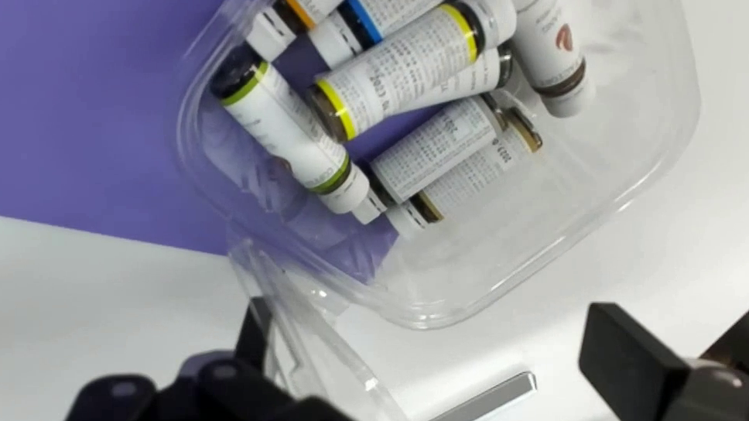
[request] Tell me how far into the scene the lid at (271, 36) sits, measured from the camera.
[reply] 20.2 centimetres
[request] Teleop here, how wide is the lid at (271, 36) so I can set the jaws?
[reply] 1.4 centimetres
